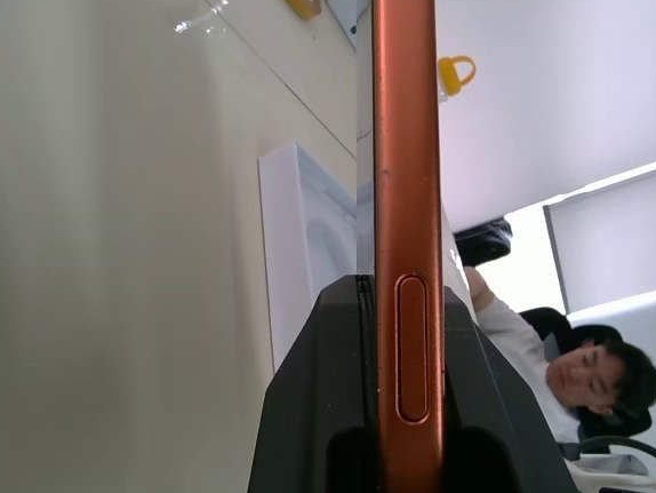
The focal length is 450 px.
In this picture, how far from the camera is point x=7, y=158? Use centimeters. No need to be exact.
approx. 11 cm
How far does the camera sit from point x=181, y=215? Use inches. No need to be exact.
approx. 6 in
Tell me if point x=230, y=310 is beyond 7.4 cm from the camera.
yes
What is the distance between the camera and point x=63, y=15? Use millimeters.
approx. 146 mm
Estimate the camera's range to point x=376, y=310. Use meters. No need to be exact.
approx. 0.06 m
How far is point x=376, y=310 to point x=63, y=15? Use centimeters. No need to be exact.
approx. 15 cm
